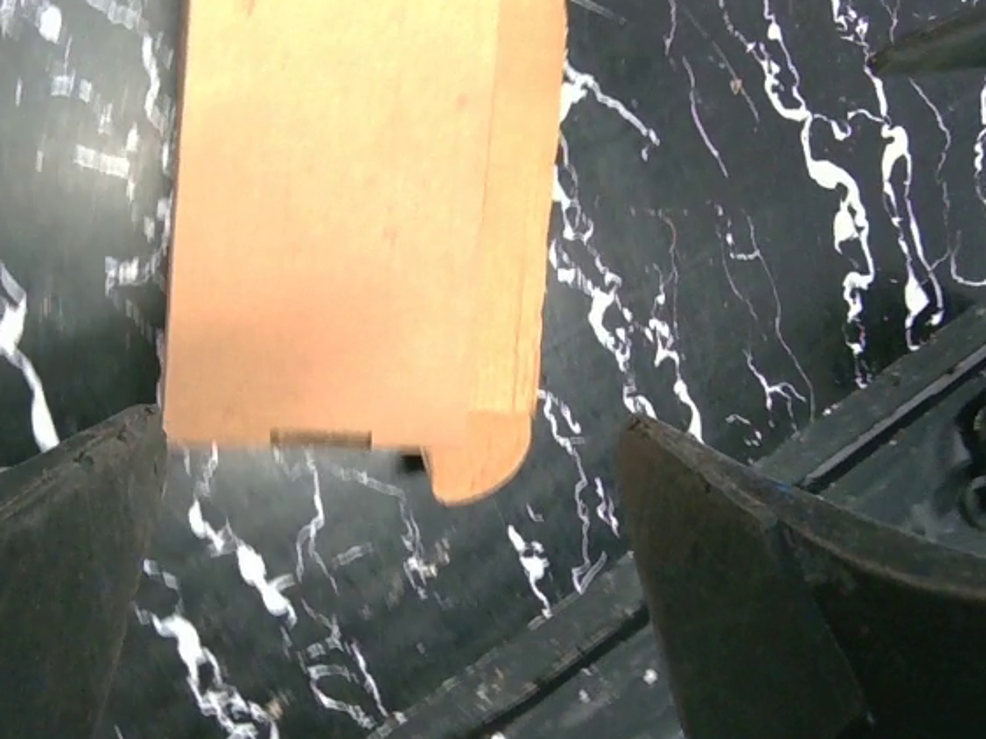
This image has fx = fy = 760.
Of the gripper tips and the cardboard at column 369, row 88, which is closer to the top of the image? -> the cardboard at column 369, row 88
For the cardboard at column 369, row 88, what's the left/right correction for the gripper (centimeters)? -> left: 0.7
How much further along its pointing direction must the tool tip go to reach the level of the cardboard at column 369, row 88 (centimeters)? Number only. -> 11.3
